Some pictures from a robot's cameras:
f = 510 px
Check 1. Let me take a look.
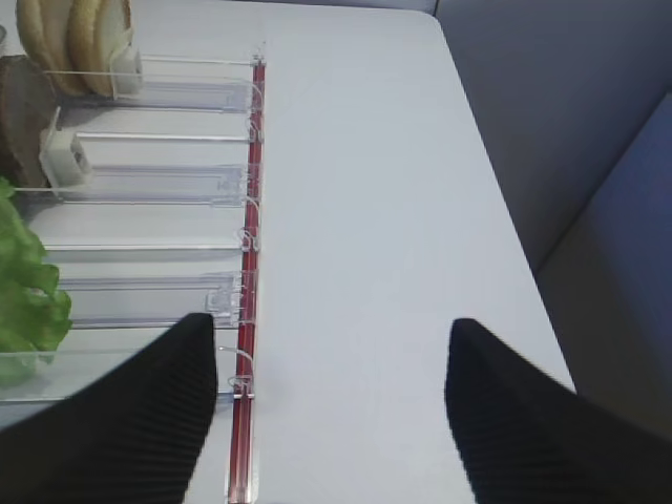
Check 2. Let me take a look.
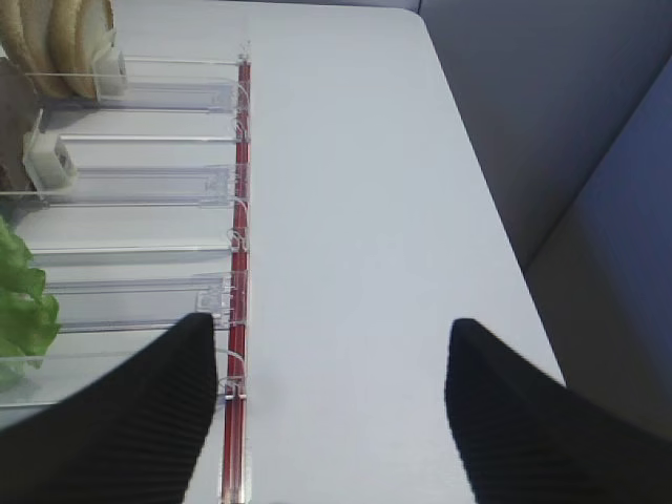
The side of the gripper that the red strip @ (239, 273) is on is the left.
